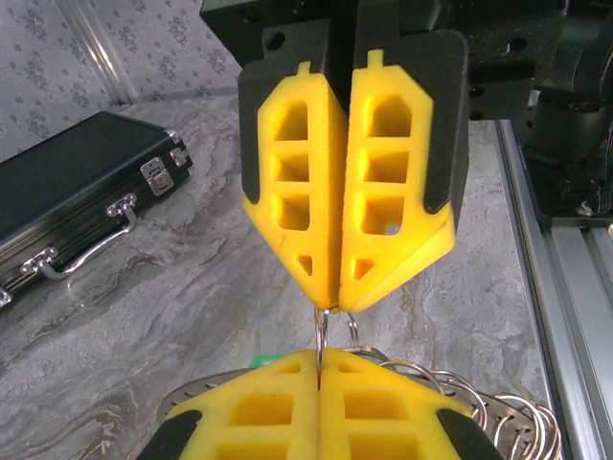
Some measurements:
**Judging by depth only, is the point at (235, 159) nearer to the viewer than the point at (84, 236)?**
Nope.

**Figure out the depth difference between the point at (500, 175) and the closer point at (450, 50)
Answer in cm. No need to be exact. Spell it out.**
Thirty centimetres.

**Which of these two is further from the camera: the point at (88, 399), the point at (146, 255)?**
The point at (146, 255).

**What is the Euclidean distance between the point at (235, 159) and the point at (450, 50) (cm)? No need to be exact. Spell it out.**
Forty-four centimetres.

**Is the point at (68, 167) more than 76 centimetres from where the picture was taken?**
Nope.

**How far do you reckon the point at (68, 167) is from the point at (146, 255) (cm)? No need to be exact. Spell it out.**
Fifteen centimetres.

